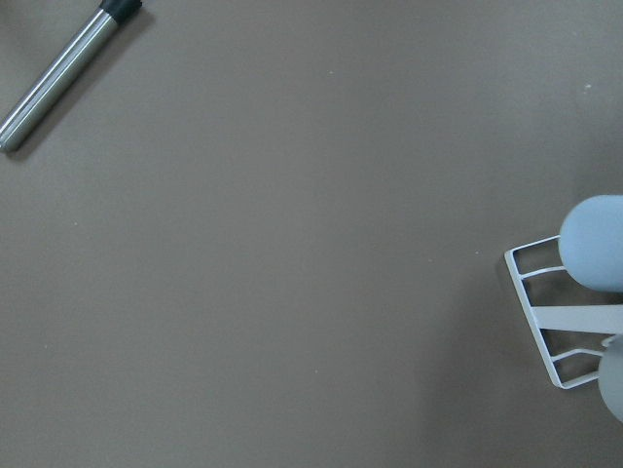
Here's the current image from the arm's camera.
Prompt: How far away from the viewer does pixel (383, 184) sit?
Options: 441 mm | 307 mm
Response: 441 mm

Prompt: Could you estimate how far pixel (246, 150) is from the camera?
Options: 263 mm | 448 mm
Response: 448 mm

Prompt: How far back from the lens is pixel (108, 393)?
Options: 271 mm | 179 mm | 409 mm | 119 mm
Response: 409 mm

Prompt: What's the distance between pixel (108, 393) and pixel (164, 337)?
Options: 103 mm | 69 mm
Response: 69 mm

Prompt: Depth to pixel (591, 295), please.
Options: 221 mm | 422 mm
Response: 422 mm

